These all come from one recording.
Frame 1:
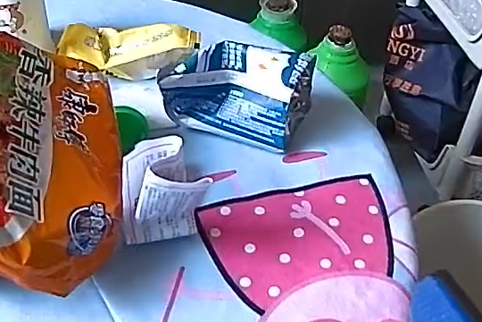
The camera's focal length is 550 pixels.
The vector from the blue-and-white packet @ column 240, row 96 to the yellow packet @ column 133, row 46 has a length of eleven centimetres.
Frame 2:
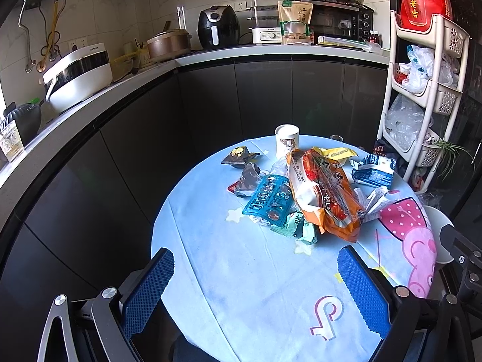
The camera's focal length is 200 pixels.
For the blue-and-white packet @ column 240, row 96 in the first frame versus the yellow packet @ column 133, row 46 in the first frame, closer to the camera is the blue-and-white packet.
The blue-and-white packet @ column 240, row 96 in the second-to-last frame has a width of seven centimetres.
